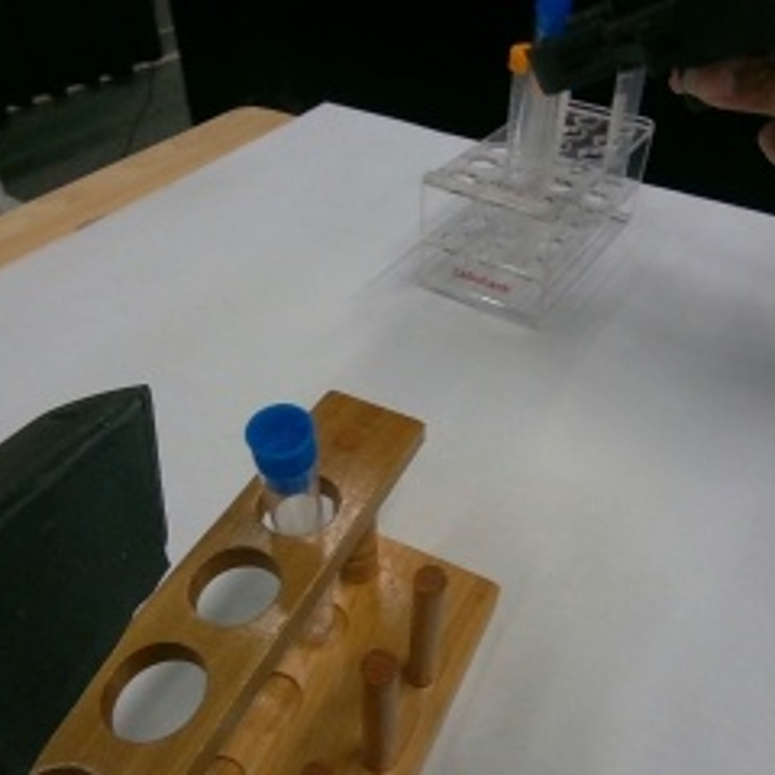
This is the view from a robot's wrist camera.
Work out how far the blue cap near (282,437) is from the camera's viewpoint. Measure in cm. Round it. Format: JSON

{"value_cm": 17}

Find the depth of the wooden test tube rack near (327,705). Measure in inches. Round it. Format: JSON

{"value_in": 9}

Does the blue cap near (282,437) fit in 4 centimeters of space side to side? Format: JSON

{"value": true}

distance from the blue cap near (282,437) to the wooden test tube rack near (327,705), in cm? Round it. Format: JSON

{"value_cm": 11}

